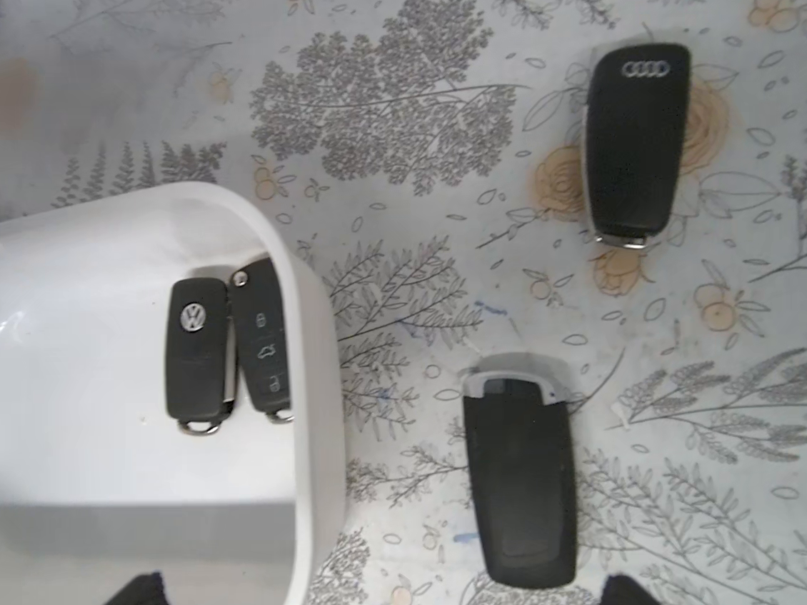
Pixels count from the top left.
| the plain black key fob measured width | 0.039 meters |
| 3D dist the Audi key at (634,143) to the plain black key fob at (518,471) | 0.120 meters |
